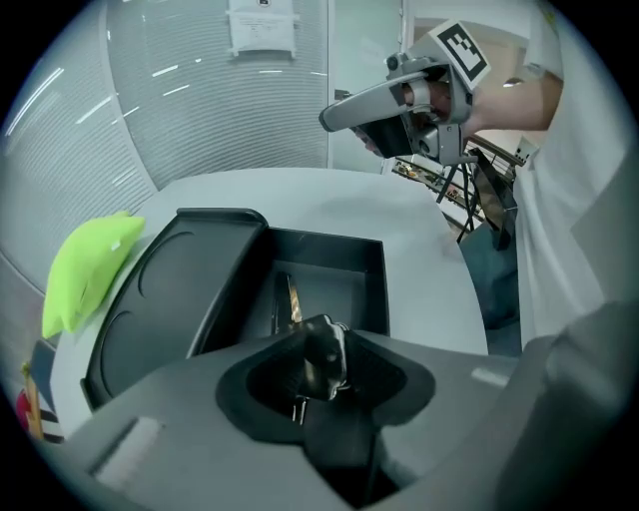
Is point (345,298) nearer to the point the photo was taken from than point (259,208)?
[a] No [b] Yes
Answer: b
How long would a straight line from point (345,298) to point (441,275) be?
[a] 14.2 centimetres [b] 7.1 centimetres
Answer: a
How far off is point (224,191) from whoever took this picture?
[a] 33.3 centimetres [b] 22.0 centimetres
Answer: a
